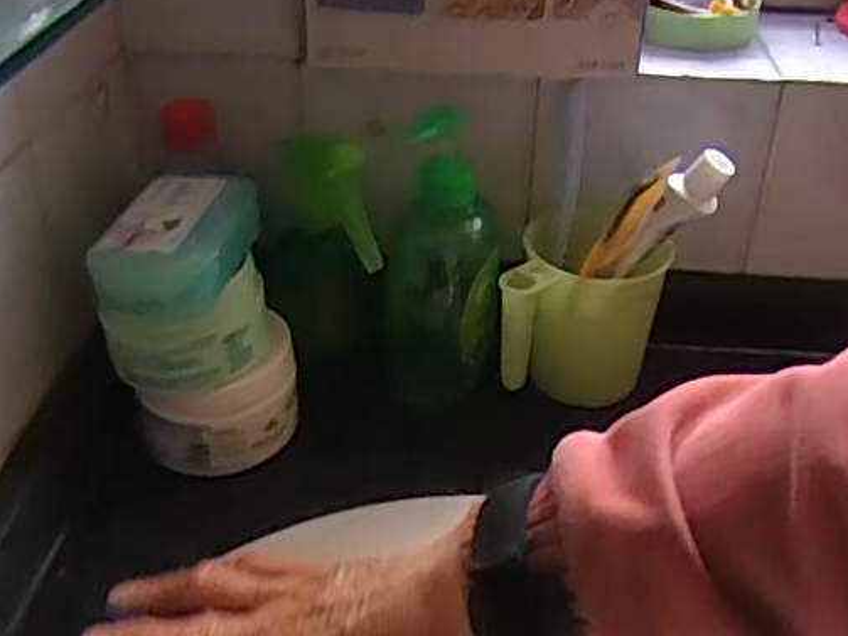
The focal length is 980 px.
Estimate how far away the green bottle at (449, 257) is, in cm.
59.1
